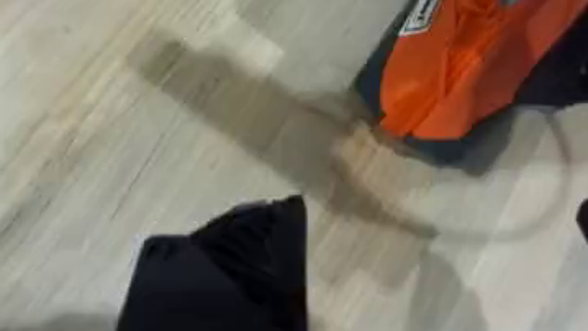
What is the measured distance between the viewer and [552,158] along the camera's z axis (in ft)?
1.213

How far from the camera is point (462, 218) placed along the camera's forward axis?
0.348 metres

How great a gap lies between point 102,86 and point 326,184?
13.8cm

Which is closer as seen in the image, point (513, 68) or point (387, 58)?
point (513, 68)

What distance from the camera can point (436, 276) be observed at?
0.336m

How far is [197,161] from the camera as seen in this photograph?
1.094 ft

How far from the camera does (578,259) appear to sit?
1.156ft

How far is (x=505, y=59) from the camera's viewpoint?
0.294 m

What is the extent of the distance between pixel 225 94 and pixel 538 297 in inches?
8.51

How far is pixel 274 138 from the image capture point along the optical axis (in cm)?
34.5

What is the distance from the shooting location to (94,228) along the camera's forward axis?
1.032 feet

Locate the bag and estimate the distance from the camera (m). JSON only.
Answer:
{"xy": [479, 38], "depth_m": 0.276}

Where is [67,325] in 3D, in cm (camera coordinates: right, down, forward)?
(-11.2, 7.9, 29.9)

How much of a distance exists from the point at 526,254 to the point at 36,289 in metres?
0.270

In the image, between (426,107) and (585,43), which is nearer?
(585,43)

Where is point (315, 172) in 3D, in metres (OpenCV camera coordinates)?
(0.012, 0.004, 0.342)

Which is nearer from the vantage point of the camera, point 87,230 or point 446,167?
point 87,230

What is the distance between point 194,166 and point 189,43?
0.248 ft
